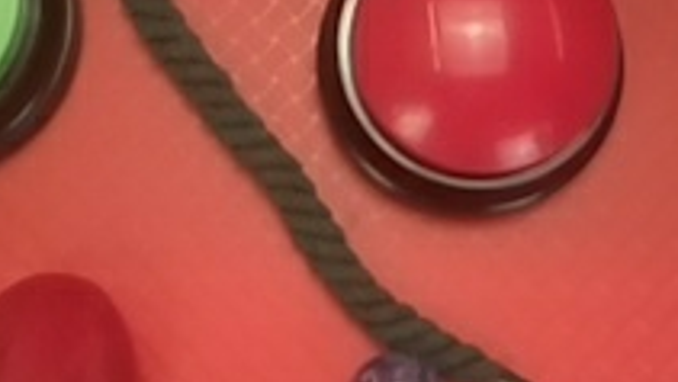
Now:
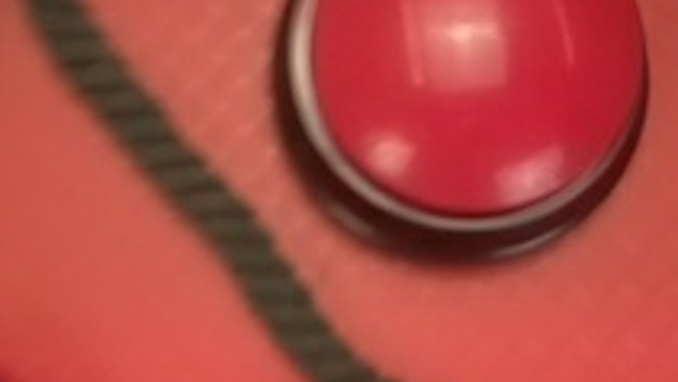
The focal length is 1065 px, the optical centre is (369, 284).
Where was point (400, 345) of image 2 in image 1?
[412, 279]
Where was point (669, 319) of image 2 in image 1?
[631, 268]
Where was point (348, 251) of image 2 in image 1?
[374, 201]
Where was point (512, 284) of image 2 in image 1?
[505, 234]
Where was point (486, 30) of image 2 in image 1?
[493, 28]
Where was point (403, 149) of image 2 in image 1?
[423, 121]
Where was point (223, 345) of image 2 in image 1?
[269, 273]
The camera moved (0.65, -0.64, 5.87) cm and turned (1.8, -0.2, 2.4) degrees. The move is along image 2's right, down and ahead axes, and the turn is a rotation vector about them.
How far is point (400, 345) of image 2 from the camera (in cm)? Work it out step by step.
In image 1: (412, 279)
Lens distortion: small
Corrected for the turn = (412, 279) rotated by (-1.8, 0.2, -2.4) degrees = (416, 311)
Parallax in y = 311 - 345 = -34 px
Pixels from centre = 311 - 284 = 27 px
Depth = (focal length * move down - pixels from centre * move ahead) / parallax = (1065 * (-0.64) - 27 * 5.87) / (-34) = (-681.6 - 158.49) / (-34) = -840.09 / (-34) = 24.7 cm
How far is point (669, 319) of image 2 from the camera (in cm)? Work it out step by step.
In image 1: (631, 268)
Lens distortion: small
Corrected for the turn = (631, 268) rotated by (-1.8, 0.2, -2.4) degrees = (635, 290)
Parallax in x = 635 - 669 = -34 px
Pixels from centre = 635 - 369 = 266 px
Depth = (focal length * move right - pixels from centre * move ahead) / parallax = (1065 * 0.65 - 266 * 5.87) / (-34) = (692.25 - 1561.42) / (-34) = -869.17 / (-34) = 25.6 cm
